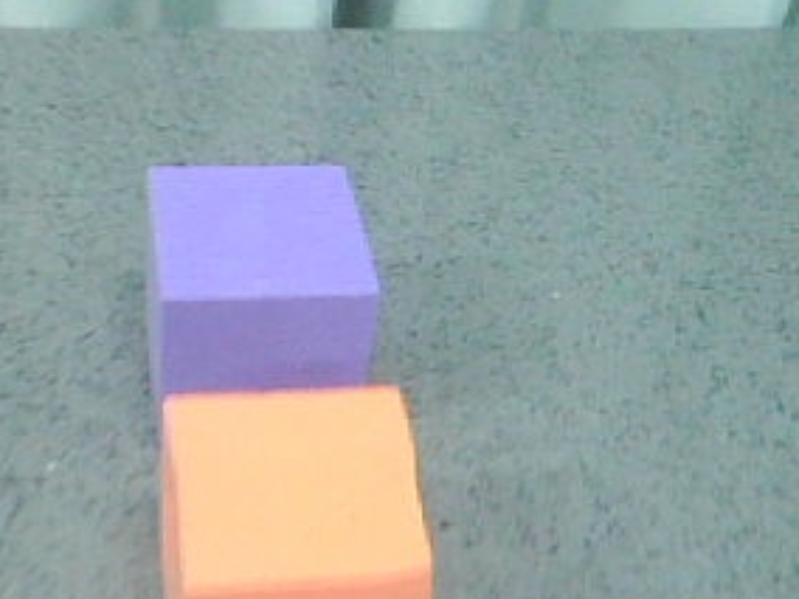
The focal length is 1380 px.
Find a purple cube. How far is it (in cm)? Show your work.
Position in the image: (263, 285)
Endpoints: (150, 282), (378, 282)
Size in the image = 378 - 150 = 228 px
Actual size: about 6.2 cm
Depth = focal length * actual size / size in the image = 1380 * 6.2 / 228 = 37.5 cm
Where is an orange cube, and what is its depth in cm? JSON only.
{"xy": [293, 538], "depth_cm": 30.8}
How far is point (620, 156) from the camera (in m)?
0.54
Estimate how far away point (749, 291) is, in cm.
48.6
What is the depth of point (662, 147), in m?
0.55
